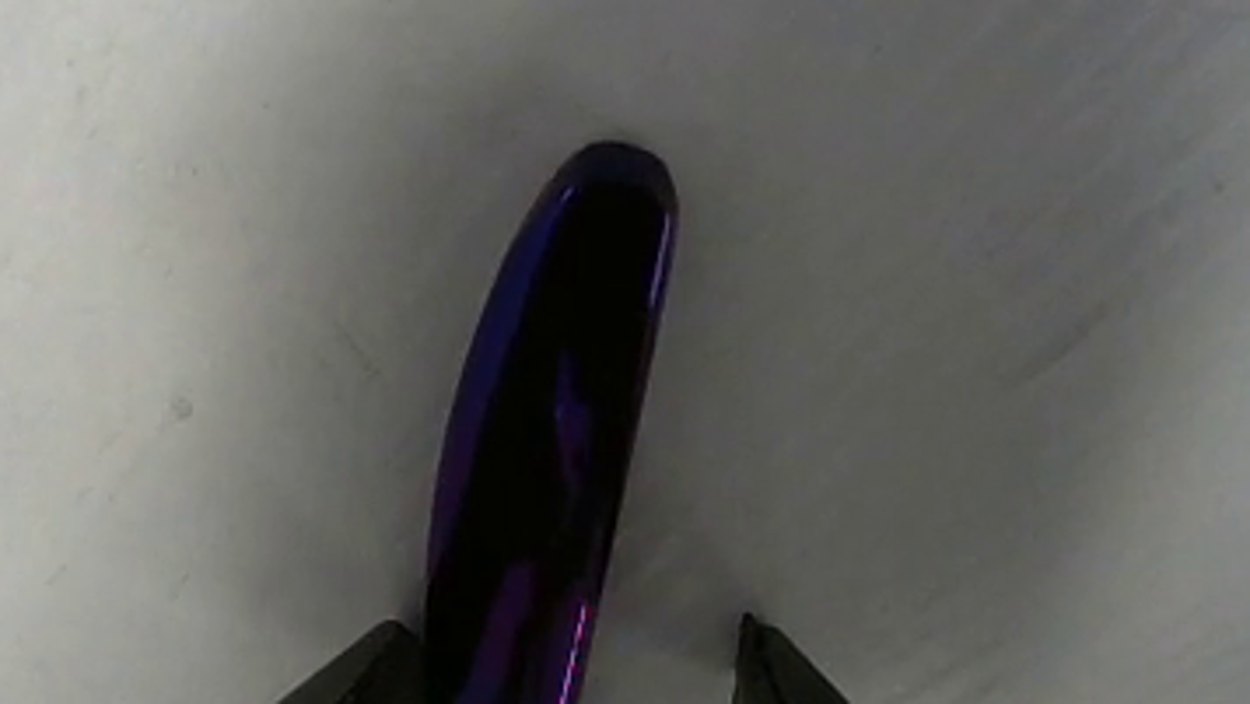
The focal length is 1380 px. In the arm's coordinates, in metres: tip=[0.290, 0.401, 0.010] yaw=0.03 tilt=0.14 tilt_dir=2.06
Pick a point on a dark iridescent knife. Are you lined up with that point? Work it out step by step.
Dark iridescent knife: pixel (551, 390)
Going straight down, the gripper lands at: (583, 660)
Offset right in the picture ≈ -0.002 m
Offset up in the picture ≈ 0.040 m
Picture right, in the arm's axes = (cos(yaw), sin(yaw)) = (cos(0.03), sin(0.03)) = (1.000, 0.030)
Picture up, in the arm's axes = (-sin(yaw), cos(yaw)) = (-0.030, 1.000)
Move = offset right · picture right + offset up · picture up = -0.002 · (1.000, 0.030) + 0.040 · (-0.030, 1.000) = (-0.003, 0.040) m
Target = tip + move = (0.290, 0.401) + (-0.003, 0.040) = (0.287, 0.441) m
Length of the move = √((-0.003)² + 0.040²) = 0.040 m
Lined up (within 0.02 m)? 0.040 ≥ 0.02, so no
